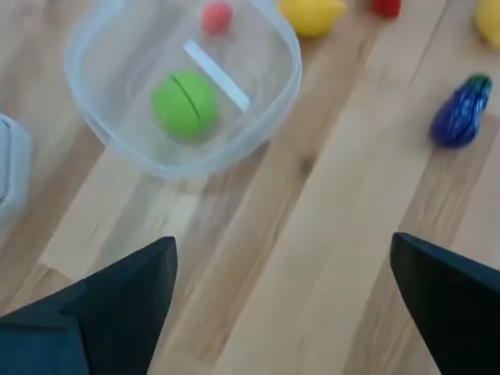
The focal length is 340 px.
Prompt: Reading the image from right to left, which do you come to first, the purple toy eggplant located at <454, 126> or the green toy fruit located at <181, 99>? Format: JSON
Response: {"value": "the purple toy eggplant"}

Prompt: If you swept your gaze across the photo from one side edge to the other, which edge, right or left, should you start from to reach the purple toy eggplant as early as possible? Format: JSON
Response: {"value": "right"}

